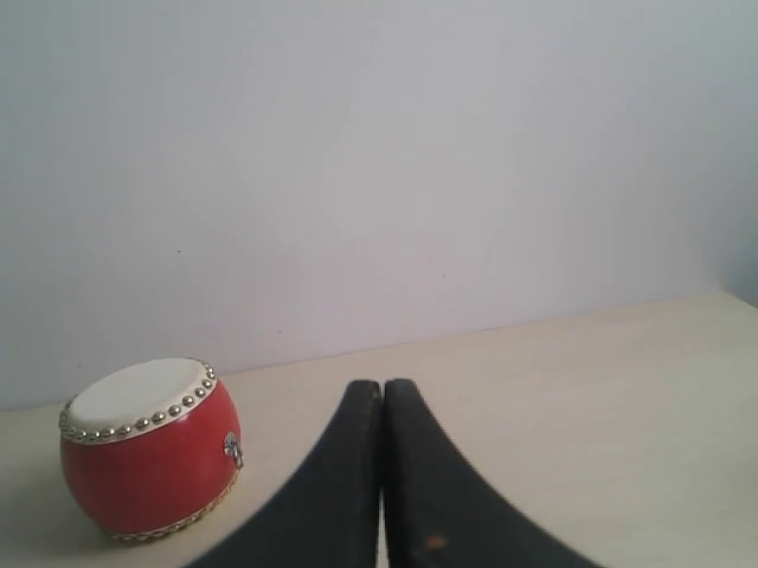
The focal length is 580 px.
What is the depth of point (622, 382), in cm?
54.8
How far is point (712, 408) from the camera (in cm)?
49.1
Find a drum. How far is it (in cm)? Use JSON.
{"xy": [151, 452], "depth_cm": 42.3}
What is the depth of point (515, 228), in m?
0.643
